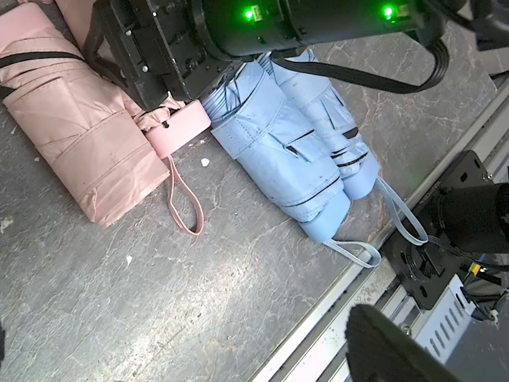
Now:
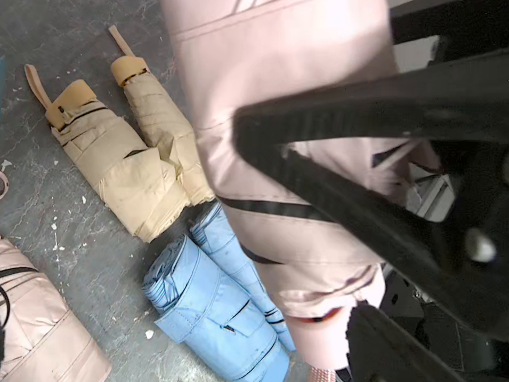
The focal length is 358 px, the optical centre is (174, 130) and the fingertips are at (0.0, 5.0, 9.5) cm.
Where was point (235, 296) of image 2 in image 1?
[300, 119]
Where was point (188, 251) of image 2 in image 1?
[252, 65]
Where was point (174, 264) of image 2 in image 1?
[237, 73]
